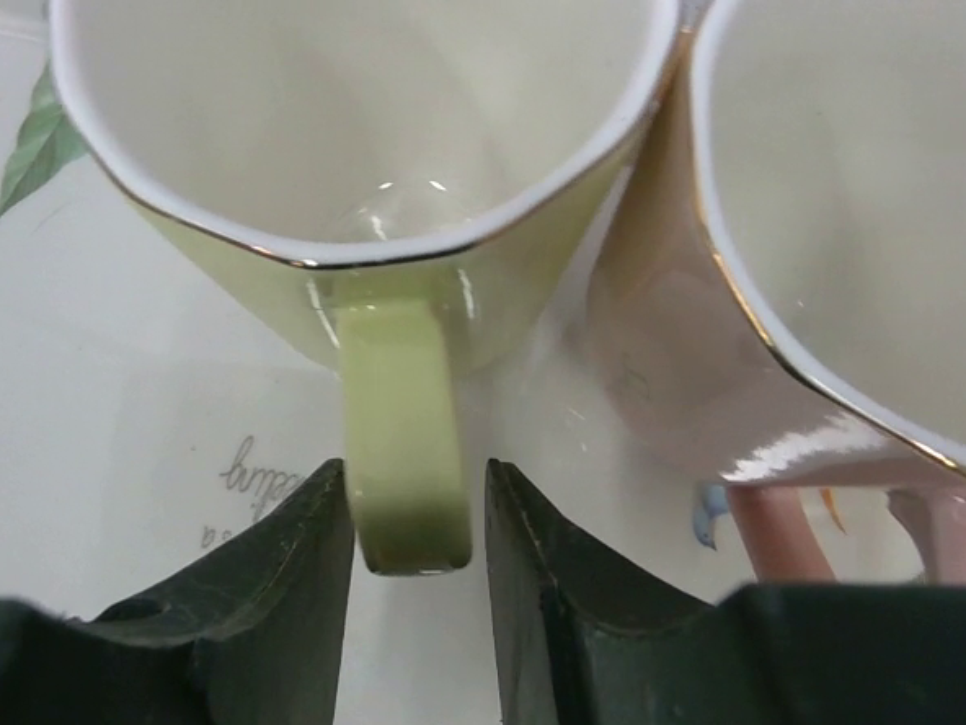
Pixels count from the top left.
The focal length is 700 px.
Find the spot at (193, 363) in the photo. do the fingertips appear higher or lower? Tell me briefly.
The fingertips are lower in the photo.
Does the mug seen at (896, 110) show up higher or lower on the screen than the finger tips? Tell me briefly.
The mug seen at (896, 110) is higher in the image.
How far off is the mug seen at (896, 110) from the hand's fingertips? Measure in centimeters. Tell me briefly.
The fingertips are 11.1 cm from the mug seen at (896, 110).
